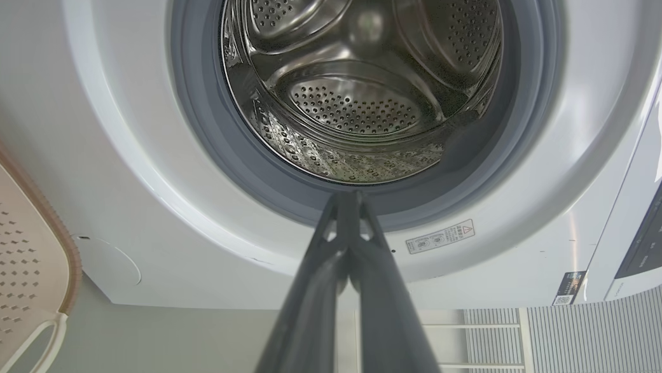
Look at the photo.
Q: How far is point (224, 352) from where the picture was taken? A rough figure will do.
A: Maybe 86 centimetres.
Q: How far is point (319, 7) from where the picture was taken? A rough figure will do.
A: Maybe 60 centimetres.
Q: How far is point (131, 225) from where the picture was taken? A rough figure will do.
A: Maybe 41 centimetres.
Q: How far is point (86, 168) from where the picture was taken? A rough figure will do.
A: Maybe 36 centimetres.
Q: How far is point (566, 82) from where the picture was taken? A rough figure will do.
A: Maybe 25 centimetres.
Q: How far is point (548, 0) from where the picture was taken? A rough figure will do.
A: Maybe 22 centimetres.
Q: What's the camera depth reading for point (242, 300)? A rough figure will do.
A: The camera is 47 centimetres from point (242, 300).
